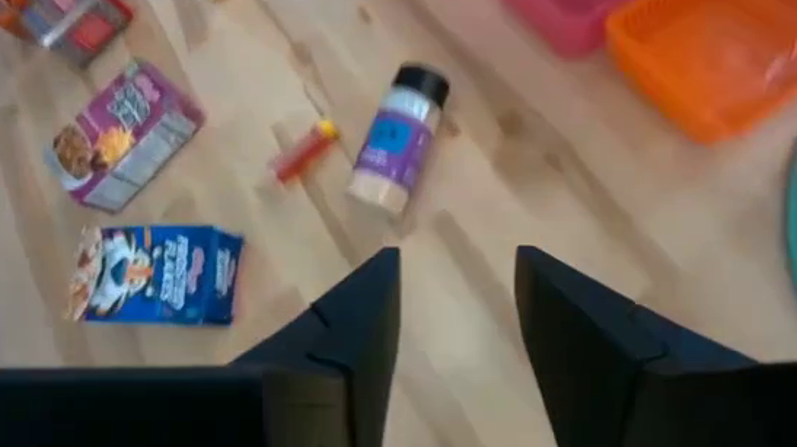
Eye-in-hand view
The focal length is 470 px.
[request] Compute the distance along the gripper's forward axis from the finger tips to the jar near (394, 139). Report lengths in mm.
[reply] 232mm
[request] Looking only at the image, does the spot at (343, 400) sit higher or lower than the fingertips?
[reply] lower
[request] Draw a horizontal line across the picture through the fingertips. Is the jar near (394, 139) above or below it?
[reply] above
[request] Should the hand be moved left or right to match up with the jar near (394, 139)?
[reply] left
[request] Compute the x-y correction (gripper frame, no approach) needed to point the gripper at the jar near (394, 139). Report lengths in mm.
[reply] left: 30mm; down: 27mm
